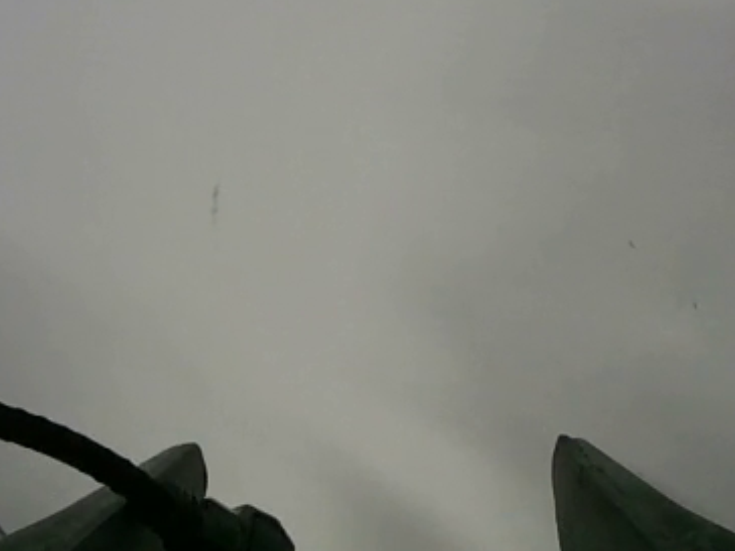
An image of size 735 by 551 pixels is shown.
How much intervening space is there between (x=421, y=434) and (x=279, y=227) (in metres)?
0.084

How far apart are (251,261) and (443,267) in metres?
0.079

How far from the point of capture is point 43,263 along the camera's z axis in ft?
1.194

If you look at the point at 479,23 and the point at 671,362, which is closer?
the point at 671,362

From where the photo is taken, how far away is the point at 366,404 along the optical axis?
22.2cm

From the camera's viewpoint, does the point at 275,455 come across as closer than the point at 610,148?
No

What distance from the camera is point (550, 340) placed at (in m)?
0.184

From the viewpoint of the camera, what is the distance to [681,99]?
16.7 centimetres

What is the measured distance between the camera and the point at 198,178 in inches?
11.24

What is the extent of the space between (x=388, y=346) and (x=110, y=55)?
0.190m

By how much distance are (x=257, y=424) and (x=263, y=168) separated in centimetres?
8.2

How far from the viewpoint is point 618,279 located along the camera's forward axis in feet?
0.569

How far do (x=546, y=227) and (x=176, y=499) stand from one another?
110 millimetres

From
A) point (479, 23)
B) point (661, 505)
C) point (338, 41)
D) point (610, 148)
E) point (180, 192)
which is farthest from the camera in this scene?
point (180, 192)

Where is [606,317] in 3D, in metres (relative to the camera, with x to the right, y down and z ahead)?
(0.053, 0.009, 0.175)

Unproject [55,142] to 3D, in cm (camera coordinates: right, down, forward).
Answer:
(-13.6, -5.7, 36.2)

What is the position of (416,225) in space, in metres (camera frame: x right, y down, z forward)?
(0.013, -0.013, 0.215)

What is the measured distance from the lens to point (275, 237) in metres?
0.255

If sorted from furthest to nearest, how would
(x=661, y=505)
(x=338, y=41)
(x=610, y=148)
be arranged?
1. (x=338, y=41)
2. (x=610, y=148)
3. (x=661, y=505)

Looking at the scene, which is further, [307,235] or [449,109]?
[307,235]

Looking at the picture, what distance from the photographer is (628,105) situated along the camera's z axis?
17.6cm

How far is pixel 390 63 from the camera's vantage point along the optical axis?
226 millimetres

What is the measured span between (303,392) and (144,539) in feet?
0.417
